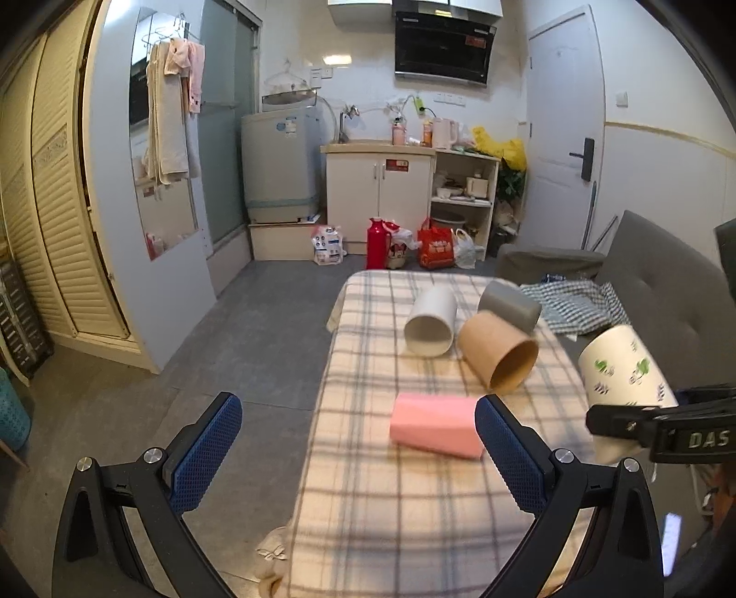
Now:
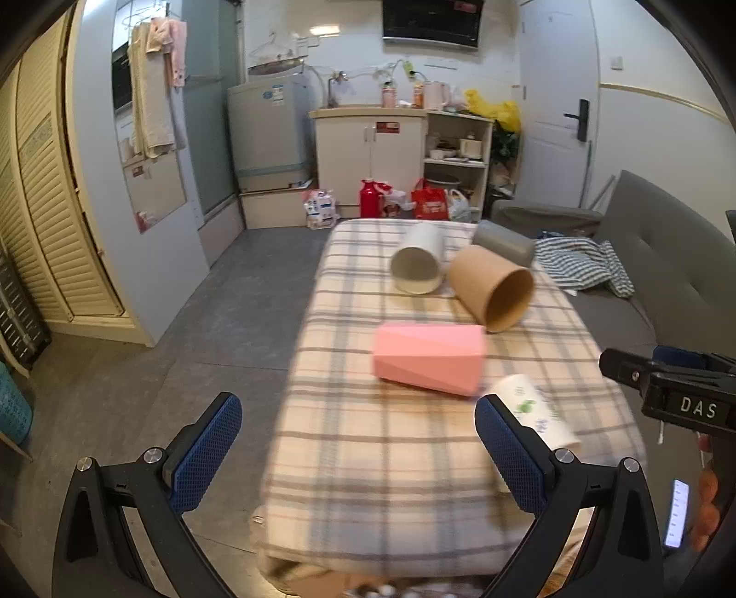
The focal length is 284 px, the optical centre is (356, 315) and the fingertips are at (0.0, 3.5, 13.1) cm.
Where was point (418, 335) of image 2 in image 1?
[432, 408]
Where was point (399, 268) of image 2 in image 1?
[412, 332]
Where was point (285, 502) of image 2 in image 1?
[309, 549]
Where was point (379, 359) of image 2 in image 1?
[395, 427]
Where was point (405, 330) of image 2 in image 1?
[420, 403]
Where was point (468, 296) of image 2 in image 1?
[476, 360]
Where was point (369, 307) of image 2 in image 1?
[383, 370]
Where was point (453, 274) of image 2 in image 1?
[462, 339]
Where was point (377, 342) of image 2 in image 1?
[393, 411]
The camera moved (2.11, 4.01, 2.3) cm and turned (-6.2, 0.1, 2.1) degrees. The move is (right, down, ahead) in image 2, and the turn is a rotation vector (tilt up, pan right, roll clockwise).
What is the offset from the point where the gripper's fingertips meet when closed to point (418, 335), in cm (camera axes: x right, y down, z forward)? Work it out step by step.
Match in image 1: (432, 408)
Lens distortion: too large to triangulate
Depth by eye ≈ 24.0 cm
Right of the camera = (x - centre x) · depth / focal length = (418 - 356) · 24.0 / 284 = 5.2 cm
Down from the camera = (y - centre y) · depth / focal length = (335 - 315) · 24.0 / 284 = 1.7 cm
Offset = (right, down, depth) - fingertips = (5.2, 1.7, 24.0) - (0.0, 3.5, 13.1) = (5.2, -1.8, 10.9) cm
Would the fingertips close on that exact spot? no
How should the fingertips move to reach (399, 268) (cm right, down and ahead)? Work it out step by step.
Match in image 1: (412, 332)
Lens distortion: small
With the camera's turn undone = (412, 332) rotated by (6.2, -0.1, -2.1) degrees = (411, 299)
Parallax in y = 299 - 268 = 31 px
Pixels from centre = 299 - 315 = -16 px
Depth = (focal length · move down - pixels from centre · move ahead) / parallax = (284 · 4.01 - (-16) · 2.3) / 31 = (1138.84 - (-36.8)) / 31 = 1175.64 / 31 = 37.9 cm
Right of the camera = (x - centre x) · depth / focal length = (399 - 356) · 37.9 / 284 = 5.7 cm
Down from the camera = (y - centre y) · depth / focal length = (268 - 315) · 37.9 / 284 = -6.3 cm
Offset = (right, down, depth) - fingertips = (5.7, -6.3, 37.9) - (0.0, 3.5, 13.1) = (5.7, -9.8, 24.8) cm
Would the fingertips close on that exact spot? no
